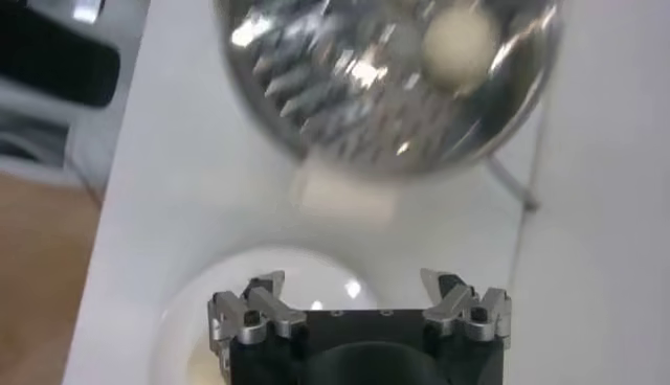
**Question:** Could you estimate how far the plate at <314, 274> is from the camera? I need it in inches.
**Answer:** roughly 18.5 inches

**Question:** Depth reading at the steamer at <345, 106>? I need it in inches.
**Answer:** roughly 13.8 inches

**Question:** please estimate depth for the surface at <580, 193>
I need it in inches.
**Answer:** roughly 22.6 inches

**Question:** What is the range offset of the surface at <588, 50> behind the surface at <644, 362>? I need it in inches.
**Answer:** roughly 8.5 inches

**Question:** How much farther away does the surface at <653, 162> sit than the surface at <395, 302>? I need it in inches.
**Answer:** roughly 3.8 inches

